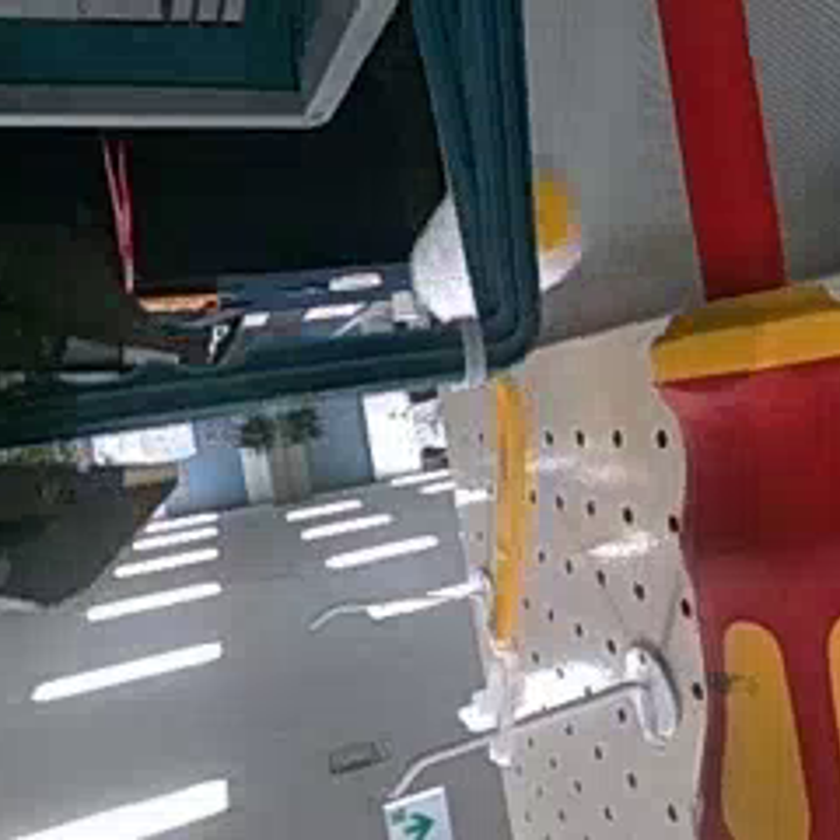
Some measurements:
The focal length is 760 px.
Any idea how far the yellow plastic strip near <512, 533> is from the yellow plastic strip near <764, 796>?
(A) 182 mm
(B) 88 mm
A
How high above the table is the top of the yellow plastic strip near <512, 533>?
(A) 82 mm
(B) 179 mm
A
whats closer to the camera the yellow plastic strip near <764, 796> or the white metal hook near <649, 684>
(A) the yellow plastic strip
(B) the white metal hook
A
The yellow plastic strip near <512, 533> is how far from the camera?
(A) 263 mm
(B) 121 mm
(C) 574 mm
A
